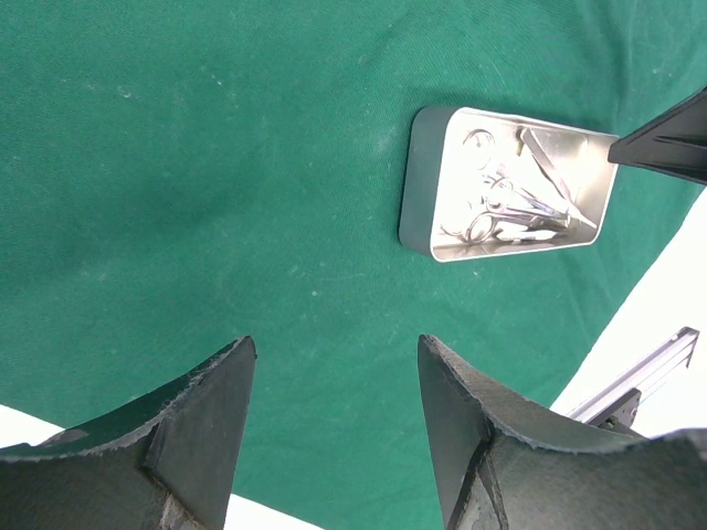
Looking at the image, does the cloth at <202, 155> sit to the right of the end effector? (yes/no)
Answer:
No
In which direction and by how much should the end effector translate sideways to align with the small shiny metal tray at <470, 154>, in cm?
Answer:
Right by 8.0 cm
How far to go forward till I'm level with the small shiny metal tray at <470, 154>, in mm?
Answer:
Approximately 160 mm
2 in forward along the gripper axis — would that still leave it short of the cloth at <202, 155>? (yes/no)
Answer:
Yes
